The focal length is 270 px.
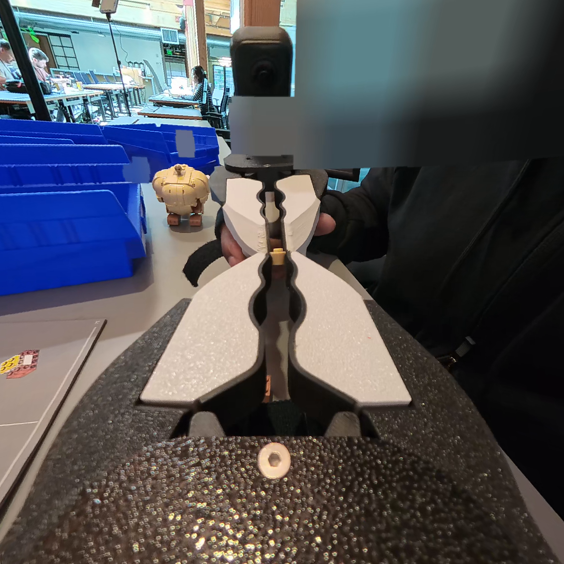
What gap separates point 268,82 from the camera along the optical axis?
7.78 inches

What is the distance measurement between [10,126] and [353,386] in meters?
0.915

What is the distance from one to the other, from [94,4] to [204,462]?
174.80 inches

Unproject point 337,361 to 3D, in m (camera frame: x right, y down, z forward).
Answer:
(0.015, 0.021, 0.073)

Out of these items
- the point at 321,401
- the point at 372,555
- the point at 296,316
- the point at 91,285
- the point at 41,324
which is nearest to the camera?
the point at 372,555

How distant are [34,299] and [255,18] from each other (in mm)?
1674

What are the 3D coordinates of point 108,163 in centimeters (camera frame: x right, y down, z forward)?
(-25.5, -17.3, 38.7)

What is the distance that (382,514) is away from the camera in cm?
4.4

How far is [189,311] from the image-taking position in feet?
0.291

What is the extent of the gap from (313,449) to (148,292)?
27.4 centimetres

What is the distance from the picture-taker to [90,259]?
26.8 centimetres

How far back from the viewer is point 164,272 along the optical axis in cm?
31.4

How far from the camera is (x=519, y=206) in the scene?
18.1cm

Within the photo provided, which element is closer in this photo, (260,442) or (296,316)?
(260,442)

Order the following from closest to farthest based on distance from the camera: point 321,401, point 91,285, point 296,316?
1. point 321,401
2. point 296,316
3. point 91,285

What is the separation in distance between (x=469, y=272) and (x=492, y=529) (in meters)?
0.212

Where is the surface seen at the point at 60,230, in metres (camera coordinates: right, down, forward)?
(-0.200, -0.047, 0.238)

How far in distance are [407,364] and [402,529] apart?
0.038 m

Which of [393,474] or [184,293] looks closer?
[393,474]

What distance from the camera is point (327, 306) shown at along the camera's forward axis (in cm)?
9.2

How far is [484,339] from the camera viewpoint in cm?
20.9

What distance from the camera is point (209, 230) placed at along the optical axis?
41.5 cm

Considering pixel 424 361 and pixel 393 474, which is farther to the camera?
pixel 424 361
